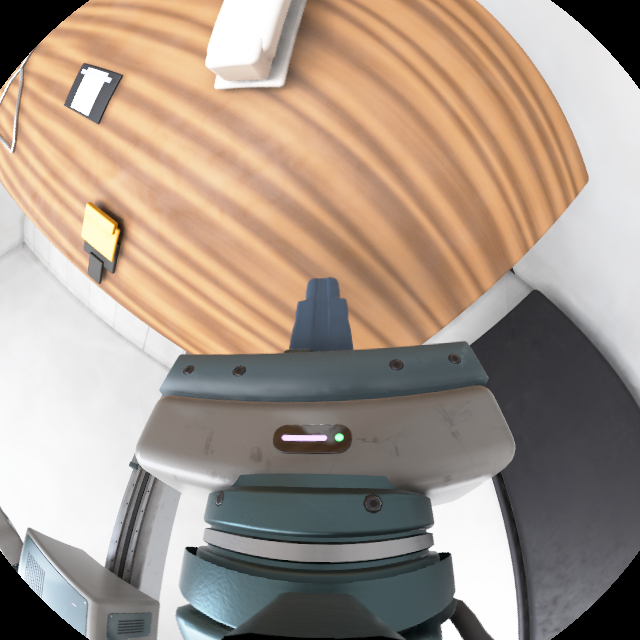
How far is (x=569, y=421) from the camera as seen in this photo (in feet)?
1.210

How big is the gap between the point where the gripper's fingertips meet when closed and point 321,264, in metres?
0.074

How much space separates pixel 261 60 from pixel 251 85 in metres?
0.041

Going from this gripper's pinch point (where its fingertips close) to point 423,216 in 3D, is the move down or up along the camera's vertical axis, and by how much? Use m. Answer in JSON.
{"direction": "up", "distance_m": 0.077}

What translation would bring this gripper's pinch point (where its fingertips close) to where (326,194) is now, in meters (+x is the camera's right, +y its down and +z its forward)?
(0.003, -0.090, 0.026)

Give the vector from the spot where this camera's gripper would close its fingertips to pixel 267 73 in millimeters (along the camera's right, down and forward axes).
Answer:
(-42, -166, -56)

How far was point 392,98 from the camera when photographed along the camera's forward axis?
13.2 cm

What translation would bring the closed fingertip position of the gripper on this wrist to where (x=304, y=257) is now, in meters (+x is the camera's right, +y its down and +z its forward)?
(-0.018, -0.040, 0.061)

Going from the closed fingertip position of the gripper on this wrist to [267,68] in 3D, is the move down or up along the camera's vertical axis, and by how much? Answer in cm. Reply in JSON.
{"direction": "up", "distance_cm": 16.5}

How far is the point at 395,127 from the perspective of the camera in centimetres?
14.9

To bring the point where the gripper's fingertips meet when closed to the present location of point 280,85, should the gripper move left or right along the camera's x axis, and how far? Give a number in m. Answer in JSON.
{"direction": "left", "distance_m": 0.034}

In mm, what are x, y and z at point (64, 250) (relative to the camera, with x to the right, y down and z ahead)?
(-391, -106, 200)

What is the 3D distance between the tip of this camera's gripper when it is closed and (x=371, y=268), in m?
0.088

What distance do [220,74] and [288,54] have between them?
5.9cm

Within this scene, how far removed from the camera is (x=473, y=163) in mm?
158

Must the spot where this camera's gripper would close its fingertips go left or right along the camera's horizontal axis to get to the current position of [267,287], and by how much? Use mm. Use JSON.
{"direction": "left", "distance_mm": 58}

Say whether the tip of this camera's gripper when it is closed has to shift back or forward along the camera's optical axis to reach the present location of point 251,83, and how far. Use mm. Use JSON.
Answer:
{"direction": "back", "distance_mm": 45}

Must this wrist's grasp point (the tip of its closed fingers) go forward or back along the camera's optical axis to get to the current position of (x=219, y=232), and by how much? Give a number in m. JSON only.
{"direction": "forward", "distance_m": 0.045}

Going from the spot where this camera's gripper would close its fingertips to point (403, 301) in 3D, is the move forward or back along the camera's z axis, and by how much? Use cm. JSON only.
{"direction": "forward", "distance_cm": 8.7}

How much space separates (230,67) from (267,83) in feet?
0.138
